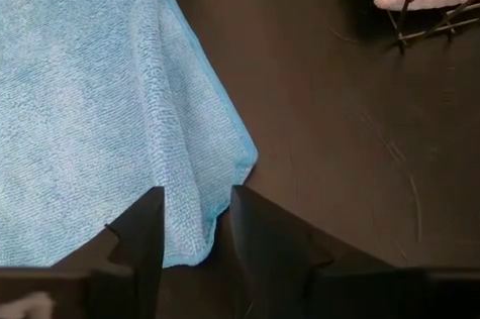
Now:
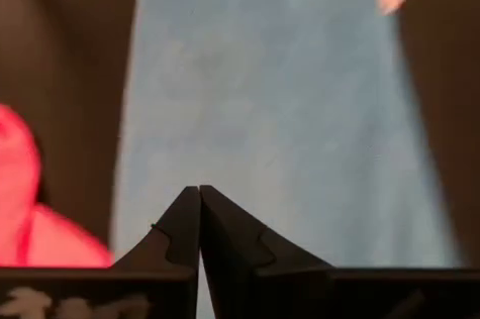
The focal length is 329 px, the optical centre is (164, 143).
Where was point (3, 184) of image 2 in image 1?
out of view
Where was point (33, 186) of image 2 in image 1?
out of view
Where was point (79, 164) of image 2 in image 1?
out of view
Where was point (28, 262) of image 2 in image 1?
out of view
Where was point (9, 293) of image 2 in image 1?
on the gripper
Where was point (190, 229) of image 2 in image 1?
on the gripper
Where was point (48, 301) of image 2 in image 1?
on the gripper
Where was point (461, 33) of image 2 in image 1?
out of view
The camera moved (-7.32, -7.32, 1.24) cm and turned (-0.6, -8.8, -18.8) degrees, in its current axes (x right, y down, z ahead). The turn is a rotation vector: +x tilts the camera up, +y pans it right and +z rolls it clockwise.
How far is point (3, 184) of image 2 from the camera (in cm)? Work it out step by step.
In image 1: out of view, so can't triangulate
Depth ≈ 25.1 cm
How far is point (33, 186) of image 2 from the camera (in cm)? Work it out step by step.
In image 1: out of view, so can't triangulate
Depth ≈ 25.1 cm
